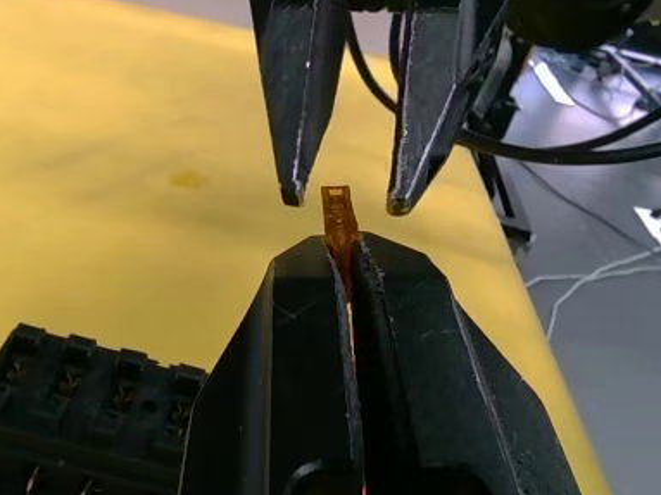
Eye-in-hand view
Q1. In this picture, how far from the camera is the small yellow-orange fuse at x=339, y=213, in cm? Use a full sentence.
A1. In this image, the depth of the small yellow-orange fuse at x=339, y=213 is roughly 9.4cm.

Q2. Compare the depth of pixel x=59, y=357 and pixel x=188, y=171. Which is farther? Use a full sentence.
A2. Seen from the camera, of pixel x=59, y=357 and pixel x=188, y=171 the further one is pixel x=188, y=171.

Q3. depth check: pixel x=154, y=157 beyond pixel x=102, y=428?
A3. yep

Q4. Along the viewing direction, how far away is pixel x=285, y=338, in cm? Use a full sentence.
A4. The z-distance from the camera to pixel x=285, y=338 is 7.0cm.

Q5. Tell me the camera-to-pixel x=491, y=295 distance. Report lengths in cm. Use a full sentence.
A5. The range from the camera to pixel x=491, y=295 is 30.5cm.

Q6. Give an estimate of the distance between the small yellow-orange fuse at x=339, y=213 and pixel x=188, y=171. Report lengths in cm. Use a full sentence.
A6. Between the small yellow-orange fuse at x=339, y=213 and pixel x=188, y=171, the distance is 24.4cm.

